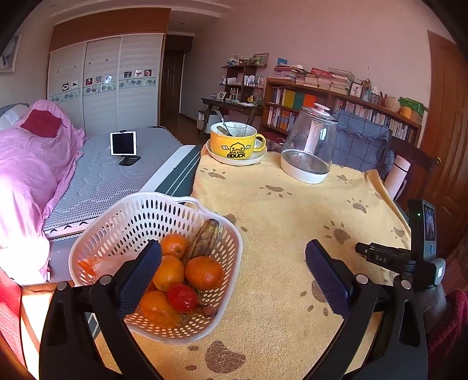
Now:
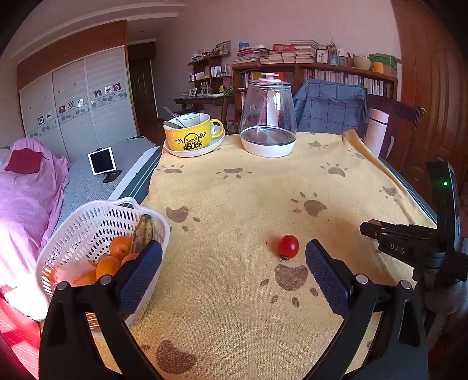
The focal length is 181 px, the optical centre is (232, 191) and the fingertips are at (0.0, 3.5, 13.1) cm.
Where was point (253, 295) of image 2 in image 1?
[294, 303]
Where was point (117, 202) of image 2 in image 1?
[177, 199]
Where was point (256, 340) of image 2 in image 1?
[297, 341]
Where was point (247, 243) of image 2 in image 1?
[289, 258]
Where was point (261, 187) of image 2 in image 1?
[300, 210]
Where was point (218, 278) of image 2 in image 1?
[266, 286]
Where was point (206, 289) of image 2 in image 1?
[255, 295]
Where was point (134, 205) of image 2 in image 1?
[199, 206]
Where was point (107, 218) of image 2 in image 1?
[160, 212]
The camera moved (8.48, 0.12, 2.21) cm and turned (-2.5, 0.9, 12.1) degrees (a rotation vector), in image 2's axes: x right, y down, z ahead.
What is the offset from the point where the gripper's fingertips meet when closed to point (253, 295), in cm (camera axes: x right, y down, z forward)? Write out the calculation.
Match in image 1: (294, 303)
Lens distortion: too large to triangulate
Estimated depth ≈ 18.1 cm
Right of the camera ≈ 2.4 cm
Down from the camera ≈ 11.9 cm
Offset = (right, down, depth) − fingertips = (2.4, 11.9, 18.1) − (0.0, 3.5, 13.1) = (2.4, 8.4, 5.0) cm
Would closing now pinch that exact spot? no
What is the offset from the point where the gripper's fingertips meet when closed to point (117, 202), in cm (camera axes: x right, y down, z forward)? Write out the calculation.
Match in image 1: (177, 199)
Lens distortion: too large to triangulate
Estimated depth ≈ 21.1 cm
Right of the camera ≈ -15.8 cm
Down from the camera ≈ 1.5 cm
Offset = (right, down, depth) − fingertips = (-15.8, 1.5, 21.1) − (0.0, 3.5, 13.1) = (-15.8, -2.0, 8.0) cm
Would closing now pinch that exact spot? no
